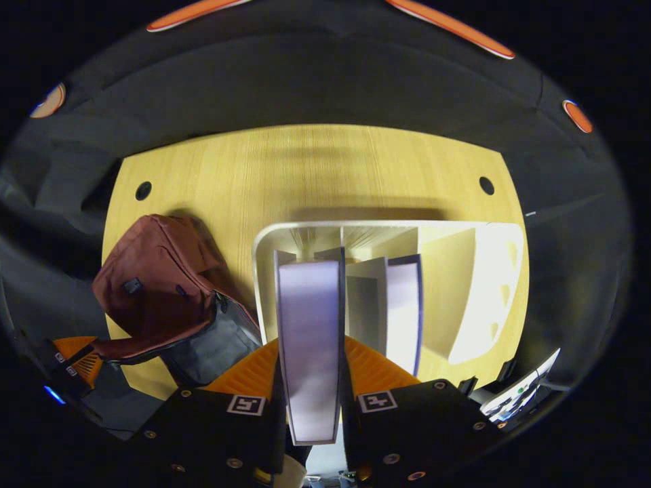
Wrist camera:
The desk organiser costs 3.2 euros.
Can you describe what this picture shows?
A gripper holds a slim rectangular object above a white compartmented container on a light wooden table, with a dark red and grey fabric bag lying to the left.
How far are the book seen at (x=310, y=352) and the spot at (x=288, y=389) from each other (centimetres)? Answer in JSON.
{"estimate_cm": 3}
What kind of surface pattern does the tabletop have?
The tabletop has a light wood-grain pattern.
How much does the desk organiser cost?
3.2 euros
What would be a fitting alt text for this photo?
A wide-angle view of a gripper with orange fingers holding a flat, pale-faced object over a white divided holder on a wooden table.
